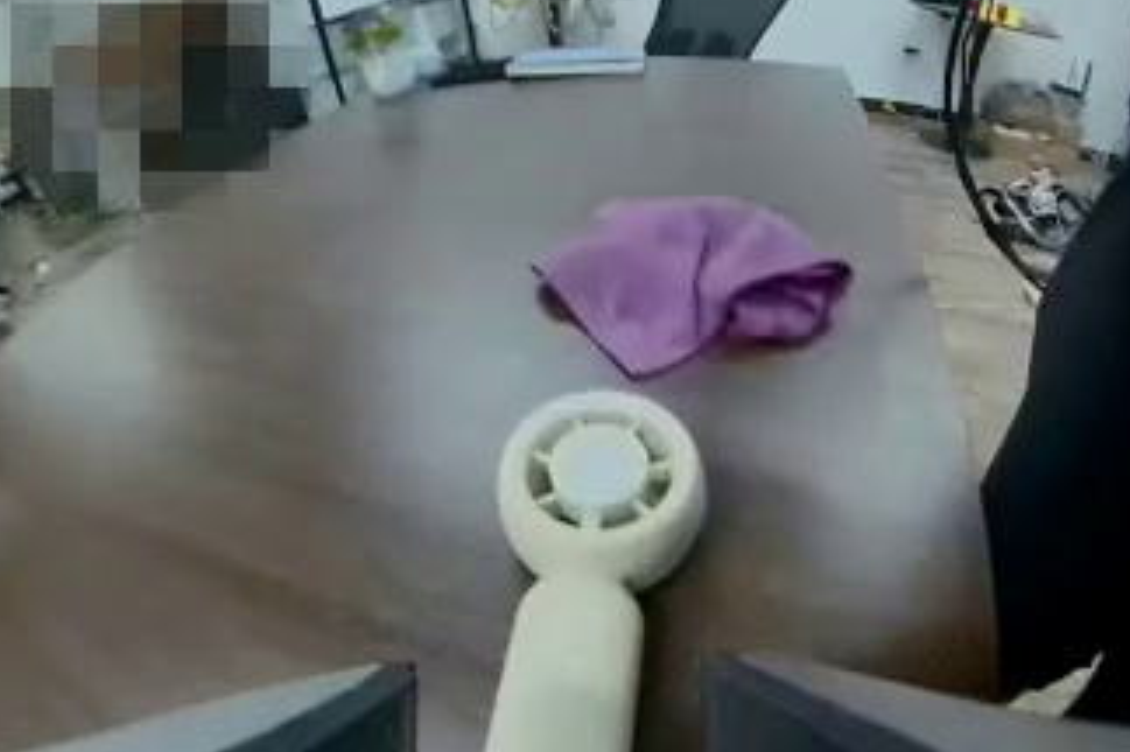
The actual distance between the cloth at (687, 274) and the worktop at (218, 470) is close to 275 millimeters.
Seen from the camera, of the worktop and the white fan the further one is the worktop.
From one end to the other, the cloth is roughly 149 millimeters.
